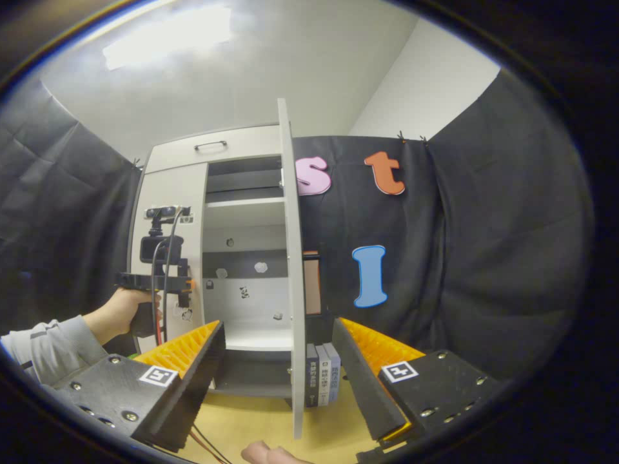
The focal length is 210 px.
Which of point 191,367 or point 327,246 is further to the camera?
point 327,246

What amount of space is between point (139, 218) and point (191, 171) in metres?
0.212

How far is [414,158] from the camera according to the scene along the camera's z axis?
933 millimetres

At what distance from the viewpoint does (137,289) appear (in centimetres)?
22.4

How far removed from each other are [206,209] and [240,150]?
205mm

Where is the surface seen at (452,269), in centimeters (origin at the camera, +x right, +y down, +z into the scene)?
(64.9, 17.9, 74.6)

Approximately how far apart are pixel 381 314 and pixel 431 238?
0.438m

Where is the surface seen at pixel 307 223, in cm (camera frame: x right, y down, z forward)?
(-0.8, -3.9, 82.6)

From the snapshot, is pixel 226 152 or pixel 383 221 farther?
pixel 383 221

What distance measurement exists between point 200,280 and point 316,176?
26.92 inches

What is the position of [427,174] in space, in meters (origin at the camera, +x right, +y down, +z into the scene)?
(0.621, -0.333, 0.906)

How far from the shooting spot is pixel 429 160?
92.6cm

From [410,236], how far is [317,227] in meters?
0.416

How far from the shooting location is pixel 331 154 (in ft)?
3.055

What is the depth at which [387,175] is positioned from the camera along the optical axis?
0.906 metres

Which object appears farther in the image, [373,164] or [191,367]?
[373,164]

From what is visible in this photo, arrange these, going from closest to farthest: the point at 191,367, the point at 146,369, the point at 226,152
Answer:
1. the point at 146,369
2. the point at 191,367
3. the point at 226,152

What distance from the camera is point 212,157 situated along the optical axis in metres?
0.500

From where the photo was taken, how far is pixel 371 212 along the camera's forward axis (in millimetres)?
852

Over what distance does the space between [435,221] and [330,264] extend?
556mm

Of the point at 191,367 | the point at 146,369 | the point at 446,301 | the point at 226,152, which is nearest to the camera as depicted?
the point at 146,369

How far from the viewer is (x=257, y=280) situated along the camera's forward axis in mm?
599

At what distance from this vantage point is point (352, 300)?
2.497ft
